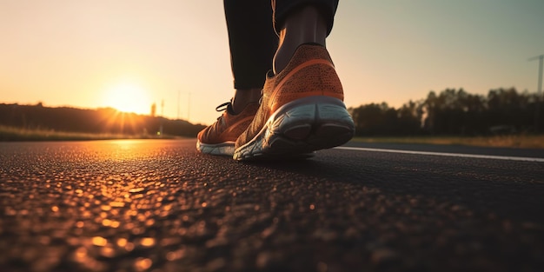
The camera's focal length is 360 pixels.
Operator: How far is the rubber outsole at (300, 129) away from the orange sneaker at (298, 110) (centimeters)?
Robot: 2.0
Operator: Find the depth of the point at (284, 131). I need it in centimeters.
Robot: 36.9
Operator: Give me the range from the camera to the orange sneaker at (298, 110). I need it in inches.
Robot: 14.5
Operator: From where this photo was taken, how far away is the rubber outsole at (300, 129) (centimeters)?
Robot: 36.5
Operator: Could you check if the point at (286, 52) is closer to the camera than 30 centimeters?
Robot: Nope.
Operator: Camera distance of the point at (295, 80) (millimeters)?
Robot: 392
